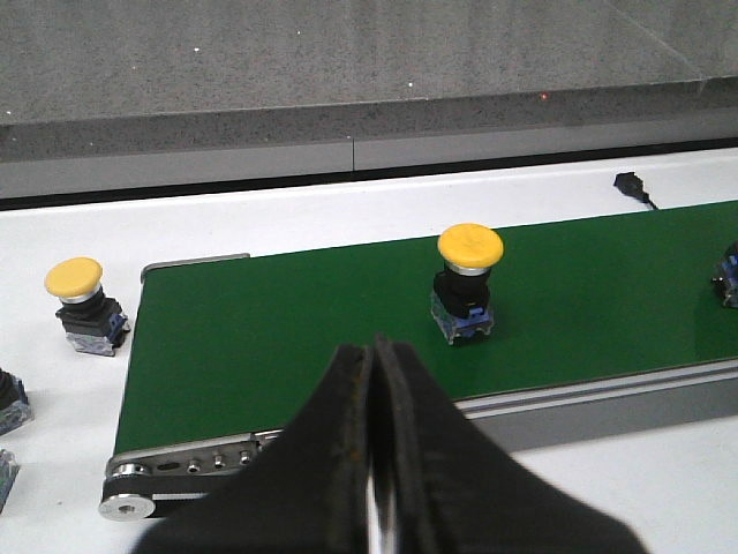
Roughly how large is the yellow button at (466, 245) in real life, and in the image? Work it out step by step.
Actual size ≈ 3.6 cm
Endpoints: (438, 245), (502, 245)
Size in the image = 502 - 438 = 64 px
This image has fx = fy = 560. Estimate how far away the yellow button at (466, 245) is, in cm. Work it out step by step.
Depth = focal length * actual size / size in the image = 560 * 3.6 / 64 = 31.5 cm
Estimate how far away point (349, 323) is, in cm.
38.3
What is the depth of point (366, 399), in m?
0.096
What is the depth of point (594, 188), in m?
0.612
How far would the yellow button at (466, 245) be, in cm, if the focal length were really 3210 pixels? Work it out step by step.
Depth = focal length * actual size / size in the image = 3210 * 3.6 / 64 = 180.6 cm
